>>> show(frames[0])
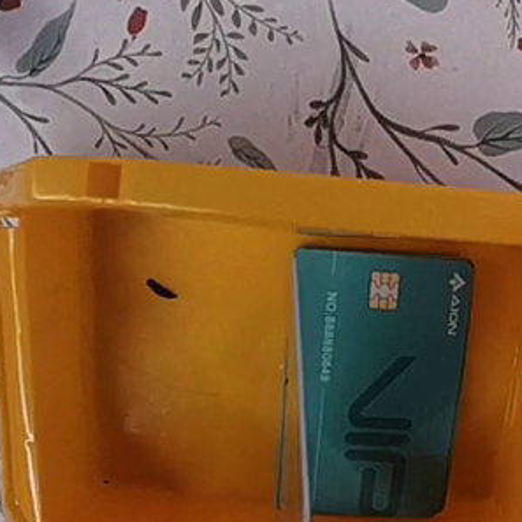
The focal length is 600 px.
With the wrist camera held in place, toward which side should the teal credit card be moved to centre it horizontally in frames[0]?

Left.

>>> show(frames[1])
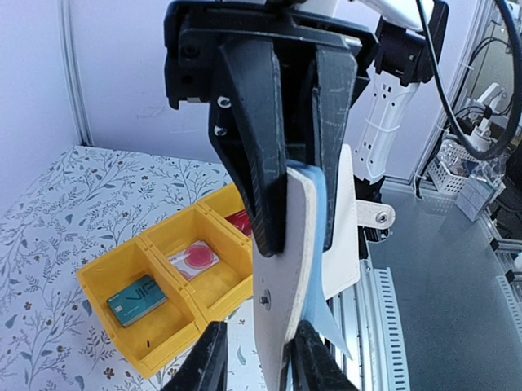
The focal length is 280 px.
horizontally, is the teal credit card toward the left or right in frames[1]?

Left.

